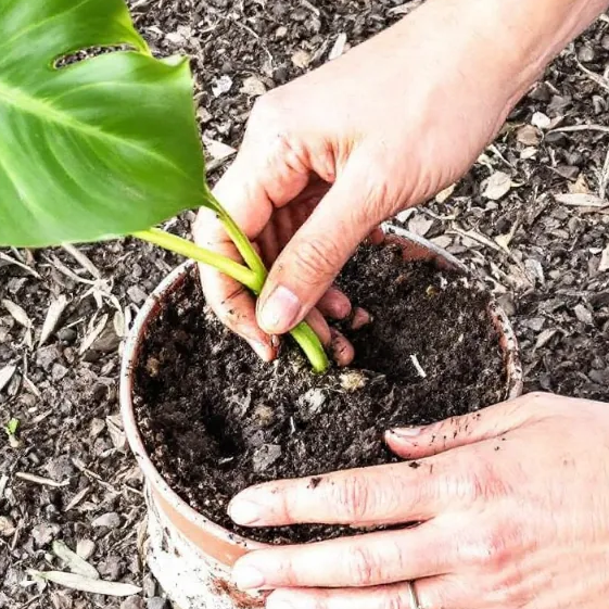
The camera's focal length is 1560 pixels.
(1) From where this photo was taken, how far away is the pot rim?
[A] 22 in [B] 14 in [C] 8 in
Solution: A
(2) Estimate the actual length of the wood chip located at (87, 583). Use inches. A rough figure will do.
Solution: 2 in.
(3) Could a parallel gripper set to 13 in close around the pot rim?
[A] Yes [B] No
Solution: A
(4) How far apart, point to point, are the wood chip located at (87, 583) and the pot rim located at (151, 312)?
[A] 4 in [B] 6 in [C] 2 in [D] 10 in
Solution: B
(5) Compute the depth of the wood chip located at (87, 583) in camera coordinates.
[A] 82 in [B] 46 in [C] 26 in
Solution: C
